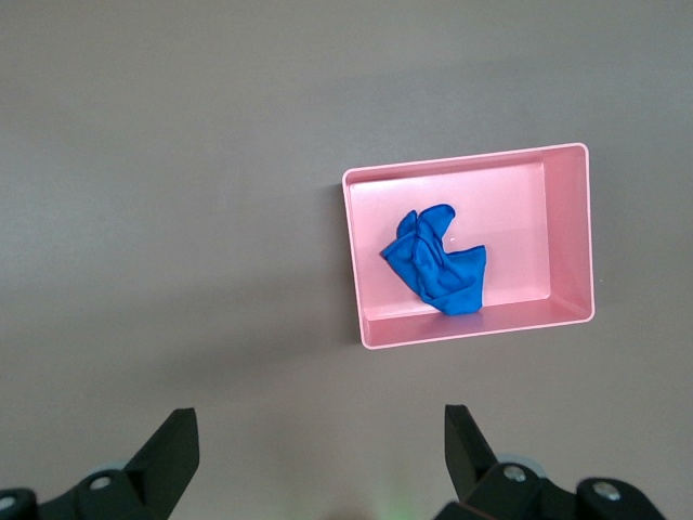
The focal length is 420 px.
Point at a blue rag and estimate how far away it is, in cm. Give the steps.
Position in the image: (446, 278)
Edge pixels: (405, 217), (479, 308)
Apparent span = sqrt((479 - 405)**2 + (308 - 217)**2) = 117 px
Physical span ~ 17.5 cm
Distance from the camera = focal length * physical span / apparent span = 420 * 17.5 / 117 = 62.8 cm
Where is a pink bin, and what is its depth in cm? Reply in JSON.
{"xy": [521, 203], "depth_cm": 63.1}
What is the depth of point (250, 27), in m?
0.589
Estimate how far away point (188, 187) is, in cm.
62.1
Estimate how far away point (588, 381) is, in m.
0.675
